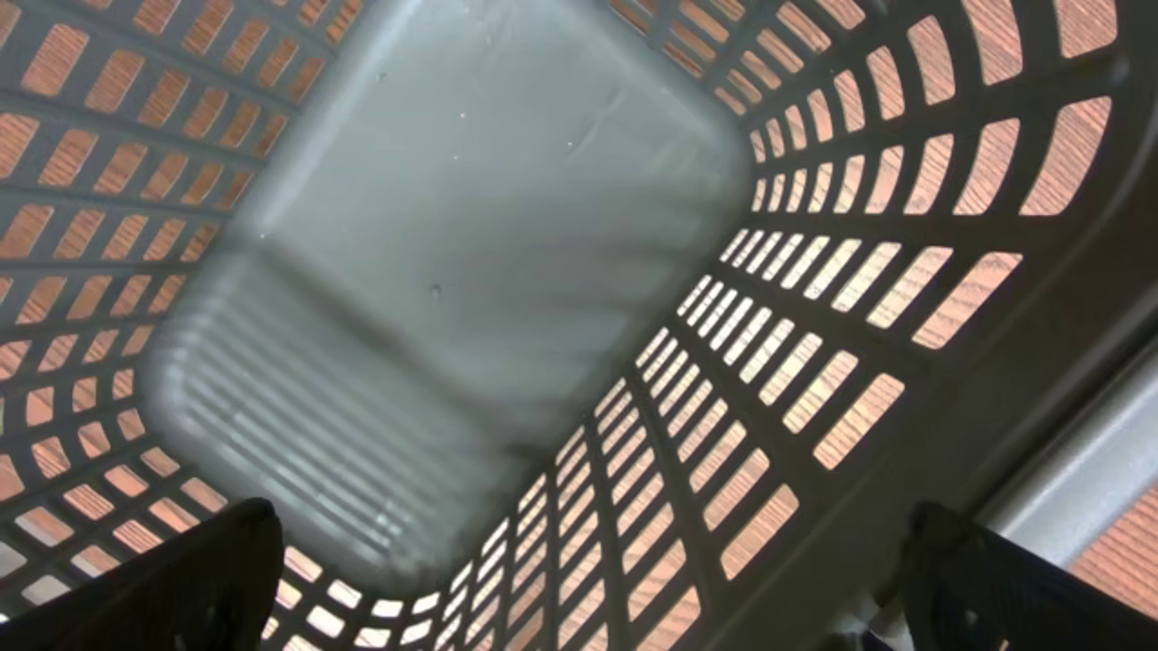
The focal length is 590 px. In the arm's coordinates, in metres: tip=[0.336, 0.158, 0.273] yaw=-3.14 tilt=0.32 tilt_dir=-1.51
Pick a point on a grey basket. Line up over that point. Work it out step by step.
Grey basket: pixel (914, 308)
Spot straight below the gripper: (588, 323)
Gap right in the picture ≈ 0.083 m
Gap up in the picture ≈ 0.032 m
Picture right, in the arm's axes = (cos(yaw), sin(yaw)) = (cos(-3.14), sin(-3.14)) = (-1.000, -0.002)
Picture up, in the arm's axes = (-sin(yaw), cos(yaw)) = (0.002, -1.000)
Move = gap right × picture right + gap up × picture up = 0.083 × (-1.000, -0.002) + 0.032 × (0.002, -1.000) = (-0.083, -0.032) m
Target = tip + move = (0.336, 0.158) + (-0.083, -0.032) = (0.253, 0.126) m
Length of the move = √((-0.083)² + (-0.032)²) = 0.089 m
Lined up before moving (within 0.02 m)? 0.089 ≥ 0.02, so no
